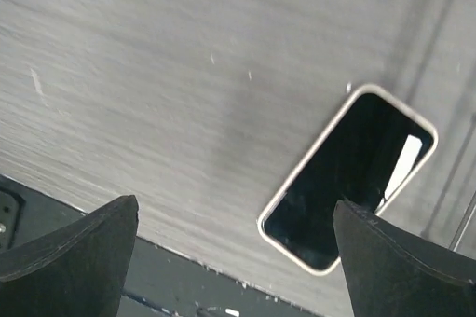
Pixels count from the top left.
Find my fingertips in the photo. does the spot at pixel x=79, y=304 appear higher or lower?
Lower
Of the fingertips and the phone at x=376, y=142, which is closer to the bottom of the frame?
The fingertips
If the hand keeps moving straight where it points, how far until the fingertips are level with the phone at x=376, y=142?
11.5cm
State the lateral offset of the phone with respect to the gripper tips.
Right 10.8cm
